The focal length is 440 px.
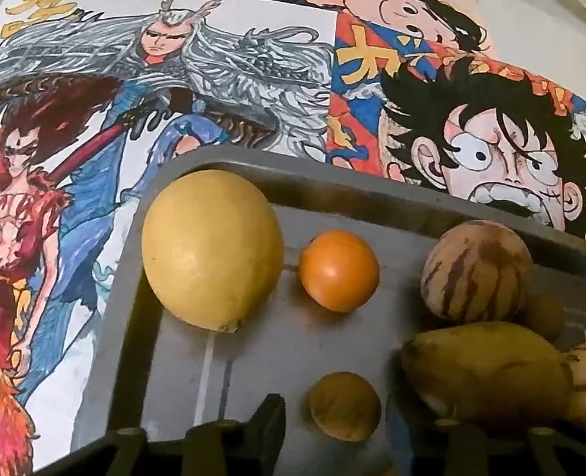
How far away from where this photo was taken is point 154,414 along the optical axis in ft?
0.526

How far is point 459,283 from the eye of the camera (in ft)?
0.564

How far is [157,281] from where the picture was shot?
15.1 cm

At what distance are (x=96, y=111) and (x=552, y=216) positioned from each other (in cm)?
27.6

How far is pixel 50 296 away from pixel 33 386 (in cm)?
4.1

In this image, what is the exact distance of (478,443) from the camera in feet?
0.266

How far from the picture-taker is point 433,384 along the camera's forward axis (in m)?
0.161

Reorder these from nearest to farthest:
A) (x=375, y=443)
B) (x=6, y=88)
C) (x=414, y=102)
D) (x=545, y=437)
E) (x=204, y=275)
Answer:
(x=545, y=437) < (x=204, y=275) < (x=375, y=443) < (x=6, y=88) < (x=414, y=102)

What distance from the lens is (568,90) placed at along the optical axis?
31.4cm

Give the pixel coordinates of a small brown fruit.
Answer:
(344, 406)

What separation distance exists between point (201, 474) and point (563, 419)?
0.141 m

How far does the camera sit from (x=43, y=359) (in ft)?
0.540

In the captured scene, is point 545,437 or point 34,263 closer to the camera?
point 545,437

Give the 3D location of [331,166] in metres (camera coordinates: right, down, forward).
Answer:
(0.018, -0.036, 0.216)

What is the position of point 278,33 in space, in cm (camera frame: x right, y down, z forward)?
(-1.2, -13.7, 27.0)

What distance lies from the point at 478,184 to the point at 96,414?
23.3cm

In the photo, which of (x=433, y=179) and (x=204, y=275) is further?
(x=433, y=179)

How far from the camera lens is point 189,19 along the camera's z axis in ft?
0.867
